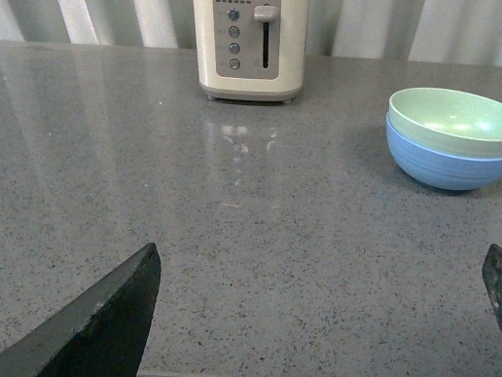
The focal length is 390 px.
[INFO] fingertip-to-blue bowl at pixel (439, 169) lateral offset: Right 5 inches
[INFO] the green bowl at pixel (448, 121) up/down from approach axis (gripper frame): Down 4 inches
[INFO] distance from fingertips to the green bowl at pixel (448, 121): 16 inches
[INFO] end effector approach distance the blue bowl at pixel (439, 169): 9 inches
